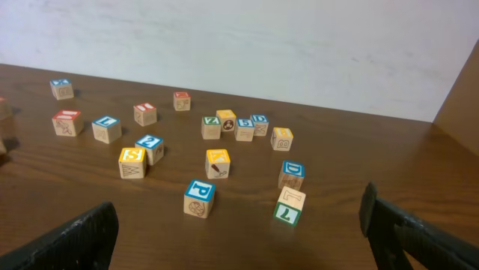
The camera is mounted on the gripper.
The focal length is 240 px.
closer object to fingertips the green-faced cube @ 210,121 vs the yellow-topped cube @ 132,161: The yellow-topped cube.
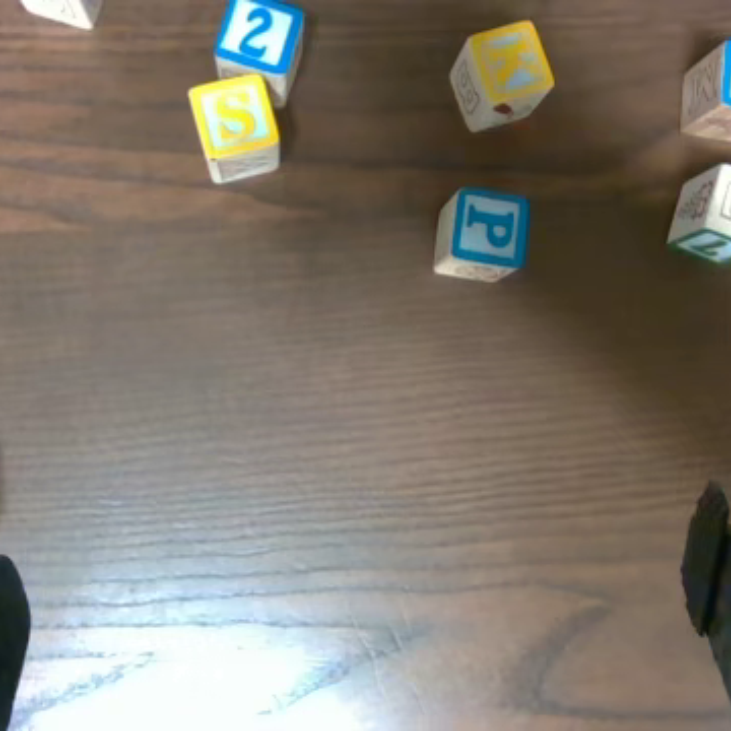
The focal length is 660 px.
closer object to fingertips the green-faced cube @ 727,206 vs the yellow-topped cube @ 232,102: The yellow-topped cube.
